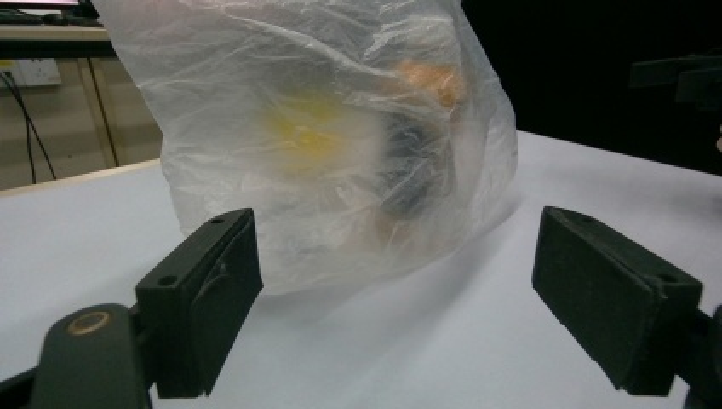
How far back from the lens is point (503, 324), in centimetres?
22.7 centimetres

does point (385, 43) sit further than 9 centimetres away from the lens
Write 1 for yes and 0 for no.
1

What is the depth value of the bag at pixel (324, 128), in centimetres?
19.8 centimetres

does point (678, 70) sit further than 70 centimetres away from the lens
Write 1 for yes and 0 for no.
0

What's the difference between how far point (418, 230) is and how far point (288, 357) is from the camera, in centimetres?
3.3 centimetres

Point (31, 258) — depth, in centimetres?
25.6 centimetres

